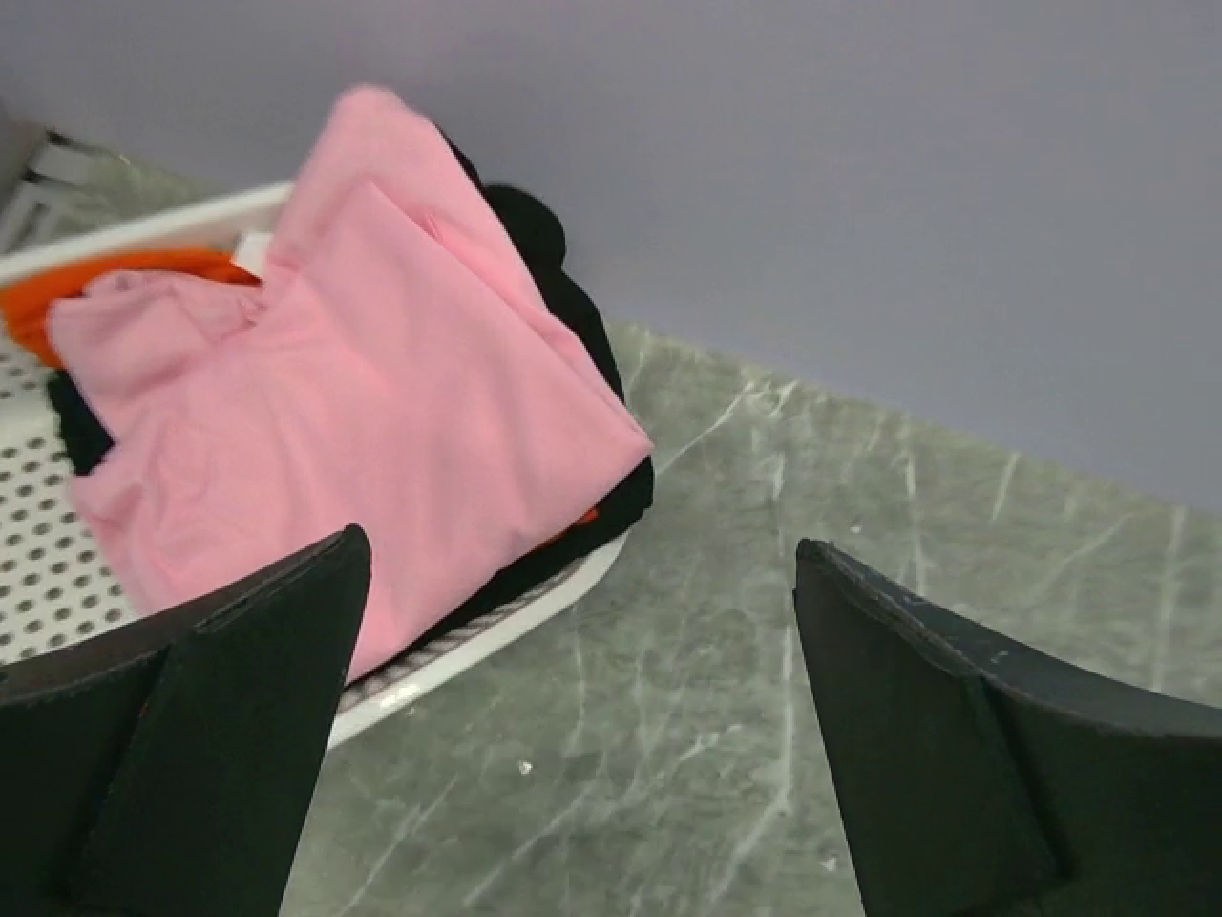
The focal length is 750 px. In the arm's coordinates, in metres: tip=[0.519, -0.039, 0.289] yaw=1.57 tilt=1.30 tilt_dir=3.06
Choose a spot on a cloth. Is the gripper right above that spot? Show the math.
Cloth: pixel (35, 306)
Spot straight below the gripper: (470, 670)
Error right in the image ≈ -0.196 m
Error up in the image ≈ 0.141 m
Image right, in the arm's axes = (cos(yaw), sin(yaw)) = (cos(1.57), sin(1.57)) = (0.001, 1.000)
Image up, in the arm's axes = (-sin(yaw), cos(yaw)) = (-1.000, 0.001)
Move = error right × image right + error up × image up = -0.196 × (0.001, 1.000) + 0.141 × (-1.000, 0.001) = (-0.141, -0.196) m
Goal = tip + move = (0.519, -0.039) + (-0.141, -0.196) = (0.378, -0.235) m
Distance to move = √((-0.141)² + (-0.196)²) = 0.241 m
Lined up (within 0.02 m)? 0.241 ≥ 0.02, so no
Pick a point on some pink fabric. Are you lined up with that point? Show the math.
Pink fabric: pixel (396, 390)
Spot straight below the gripper: (470, 670)
Error right in the image ≈ -0.044 m
Error up in the image ≈ 0.123 m
Image right, in the arm's axes = (cos(yaw), sin(yaw)) = (cos(1.57), sin(1.57)) = (0.001, 1.000)
Image up, in the arm's axes = (-sin(yaw), cos(yaw)) = (-1.000, 0.001)
Move = error right × image right + error up × image up = -0.044 × (0.001, 1.000) + 0.123 × (-1.000, 0.001) = (-0.123, -0.044) m
Goal = tip + move = (0.519, -0.039) + (-0.123, -0.044) = (0.396, -0.083) m
Distance to move = √((-0.123)² + (-0.044)²) = 0.131 m
Lined up (within 0.02 m)? 0.131 ≥ 0.02, so no
